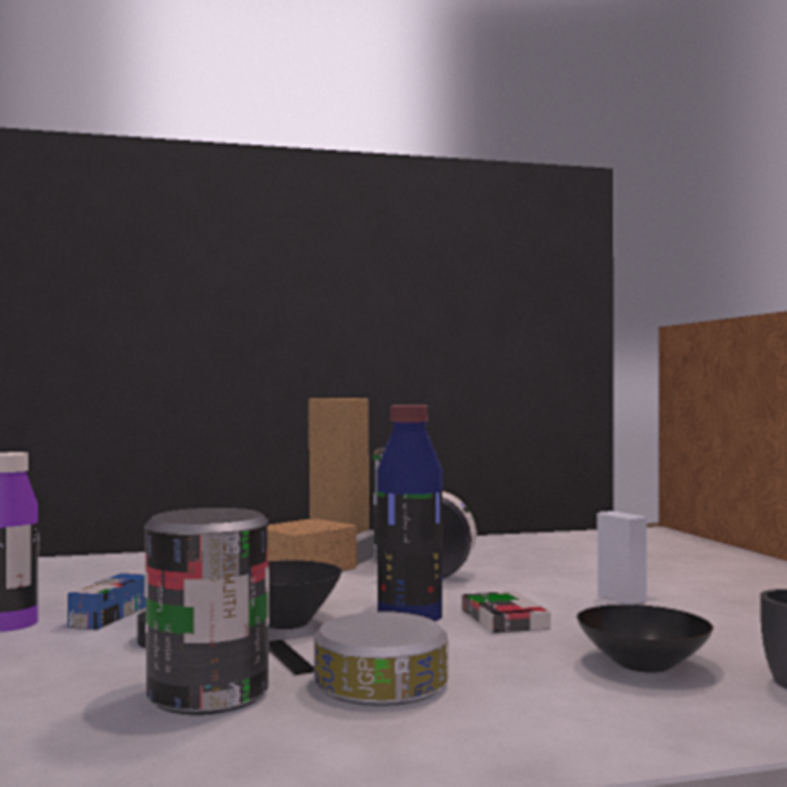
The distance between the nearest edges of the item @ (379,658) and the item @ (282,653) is 0.6 cm.
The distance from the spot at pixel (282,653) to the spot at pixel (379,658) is 11.5 cm.
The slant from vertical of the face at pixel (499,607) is 89 deg.
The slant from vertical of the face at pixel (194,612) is 0 deg.
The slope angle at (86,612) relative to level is 90 deg.
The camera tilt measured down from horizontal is 0 deg.
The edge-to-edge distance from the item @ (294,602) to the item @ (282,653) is 2.7 cm.
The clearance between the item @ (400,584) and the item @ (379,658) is 8.9 cm.
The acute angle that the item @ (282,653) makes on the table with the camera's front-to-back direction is 26 deg.
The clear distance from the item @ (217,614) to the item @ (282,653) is 2.3 cm.
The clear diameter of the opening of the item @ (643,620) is 8.5 cm.
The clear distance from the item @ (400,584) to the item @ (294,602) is 3.0 cm.
